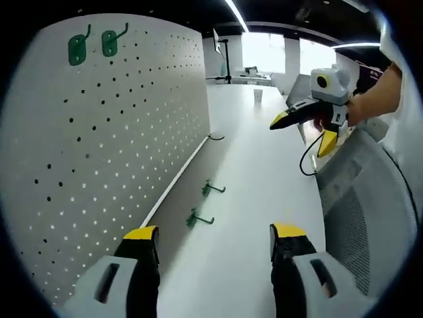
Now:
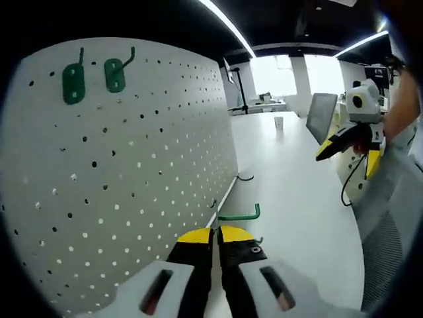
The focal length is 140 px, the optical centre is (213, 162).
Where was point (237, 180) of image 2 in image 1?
[208, 139]
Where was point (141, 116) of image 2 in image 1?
[127, 75]
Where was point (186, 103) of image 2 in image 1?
[166, 66]
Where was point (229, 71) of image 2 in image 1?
[217, 41]
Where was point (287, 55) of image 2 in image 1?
[282, 35]
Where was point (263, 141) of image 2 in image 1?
[239, 109]
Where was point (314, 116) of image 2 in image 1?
[295, 95]
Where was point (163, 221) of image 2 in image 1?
[138, 163]
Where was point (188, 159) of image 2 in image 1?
[162, 112]
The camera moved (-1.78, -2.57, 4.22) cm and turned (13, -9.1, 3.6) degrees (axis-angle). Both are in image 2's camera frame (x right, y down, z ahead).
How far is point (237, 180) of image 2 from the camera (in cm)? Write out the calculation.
Same point in image 1: (208, 139)
Lens distortion: small
Without the rotation = (208, 139) rotated by (-13, 9.1, -3.6) degrees = (230, 171)
Disparity in y = 171 − 180 = -9 px, too small to triangulate
Estimated depth ≈ 44.9 cm
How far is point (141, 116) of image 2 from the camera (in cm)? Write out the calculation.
Same point in image 1: (127, 75)
Lens distortion: too large to triangulate
Estimated depth ≈ 14.8 cm
